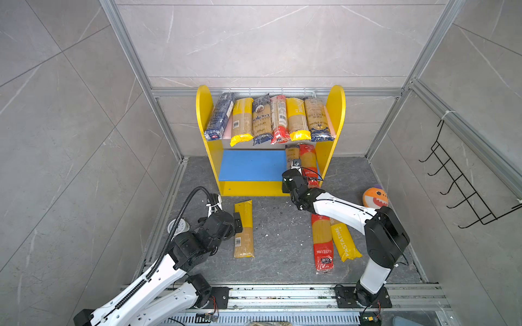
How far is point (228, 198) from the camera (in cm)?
104.2
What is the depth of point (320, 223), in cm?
91.1
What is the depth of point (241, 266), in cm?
83.0
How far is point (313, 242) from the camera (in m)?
0.883
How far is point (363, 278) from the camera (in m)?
0.634
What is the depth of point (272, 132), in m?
0.696
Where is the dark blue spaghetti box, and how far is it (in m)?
(219, 112), 0.751 m
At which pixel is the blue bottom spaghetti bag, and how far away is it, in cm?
(320, 130), 70.1 cm
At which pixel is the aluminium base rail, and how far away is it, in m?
(307, 301), 0.743 m
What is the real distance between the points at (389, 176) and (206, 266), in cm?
104.5
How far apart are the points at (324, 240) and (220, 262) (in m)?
0.458
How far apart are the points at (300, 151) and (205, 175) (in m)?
0.556
